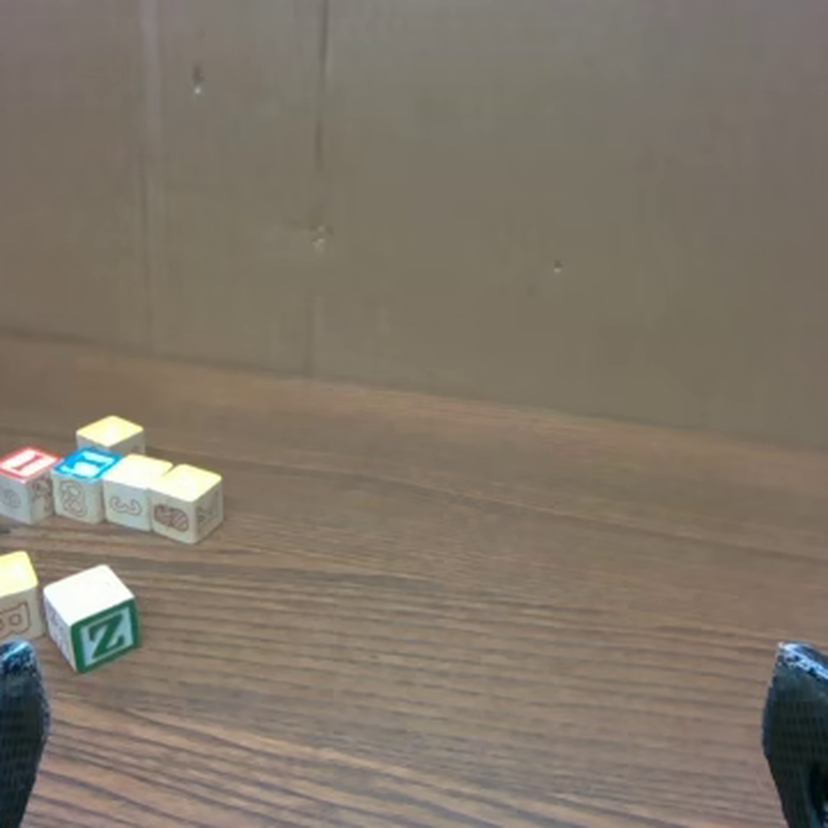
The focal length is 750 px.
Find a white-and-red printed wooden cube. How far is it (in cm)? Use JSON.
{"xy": [21, 484], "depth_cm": 41.5}
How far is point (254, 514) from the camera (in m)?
0.454
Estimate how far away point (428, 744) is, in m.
0.310
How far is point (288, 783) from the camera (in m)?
0.288
